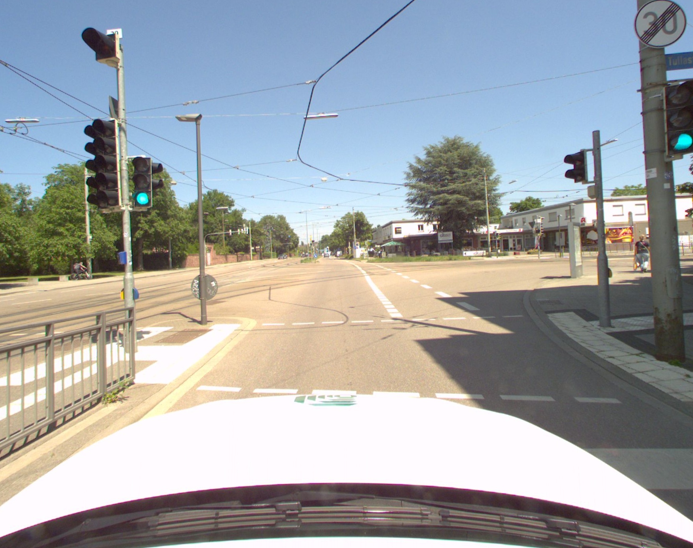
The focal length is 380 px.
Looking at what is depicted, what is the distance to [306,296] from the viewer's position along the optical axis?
13.4m

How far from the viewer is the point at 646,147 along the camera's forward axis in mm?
5071

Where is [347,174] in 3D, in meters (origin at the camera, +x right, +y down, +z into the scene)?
(-0.06, -8.76, 34.02)

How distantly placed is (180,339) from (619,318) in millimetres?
8186

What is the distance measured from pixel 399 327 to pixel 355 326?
93 cm

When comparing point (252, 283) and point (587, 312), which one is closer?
point (587, 312)

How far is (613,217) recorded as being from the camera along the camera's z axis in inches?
2067

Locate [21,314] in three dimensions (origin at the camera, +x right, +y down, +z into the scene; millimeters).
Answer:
(-10155, 1258, 11393)

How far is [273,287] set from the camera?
17.3m

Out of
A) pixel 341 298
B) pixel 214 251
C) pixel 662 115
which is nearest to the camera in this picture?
pixel 662 115

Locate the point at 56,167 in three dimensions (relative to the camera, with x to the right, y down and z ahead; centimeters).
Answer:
(-3423, -1232, 4226)

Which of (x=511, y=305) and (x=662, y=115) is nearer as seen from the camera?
(x=662, y=115)

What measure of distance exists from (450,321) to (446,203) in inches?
2225

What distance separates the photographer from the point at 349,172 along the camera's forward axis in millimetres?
33938

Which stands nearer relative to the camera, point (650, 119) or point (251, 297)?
point (650, 119)

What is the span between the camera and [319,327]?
7.93 m

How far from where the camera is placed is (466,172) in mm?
57315

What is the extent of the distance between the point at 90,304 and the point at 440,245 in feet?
205

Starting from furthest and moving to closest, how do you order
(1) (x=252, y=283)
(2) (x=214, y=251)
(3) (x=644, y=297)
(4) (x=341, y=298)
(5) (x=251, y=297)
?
1. (2) (x=214, y=251)
2. (1) (x=252, y=283)
3. (5) (x=251, y=297)
4. (4) (x=341, y=298)
5. (3) (x=644, y=297)

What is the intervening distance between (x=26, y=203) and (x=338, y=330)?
216 ft

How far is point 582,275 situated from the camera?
17.1m

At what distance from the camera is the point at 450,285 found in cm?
1602

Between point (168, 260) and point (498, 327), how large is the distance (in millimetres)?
53282
